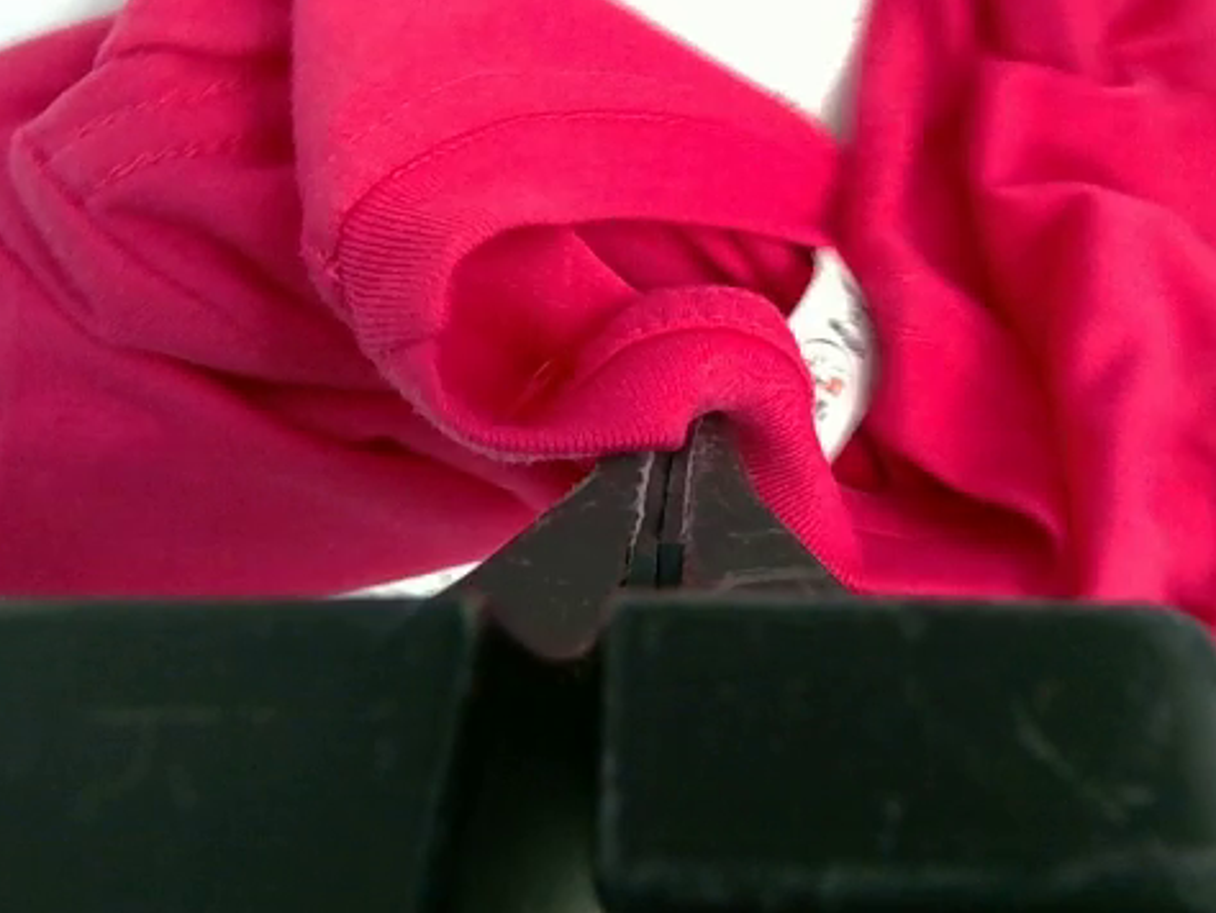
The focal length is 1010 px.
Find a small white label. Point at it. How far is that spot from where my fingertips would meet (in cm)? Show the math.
Where the fingertips would meet: pixel (683, 430), depth ≈ 14.9 cm
Small white label: pixel (827, 321), depth ≈ 17.9 cm
Forward = object depth − fingertip depth = 17.9 − 14.9 = 3.0 cm
Right of the fingertips ≈ 2.4 cm
Down from the fingertips ≈ -1.6 cm
Distance = √(forward² + right² + down²) = √(3.0² + 2.4² + (-1.6)²) = 4.2 cm
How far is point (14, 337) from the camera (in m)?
0.142
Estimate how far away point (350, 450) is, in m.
0.156
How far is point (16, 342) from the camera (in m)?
0.142
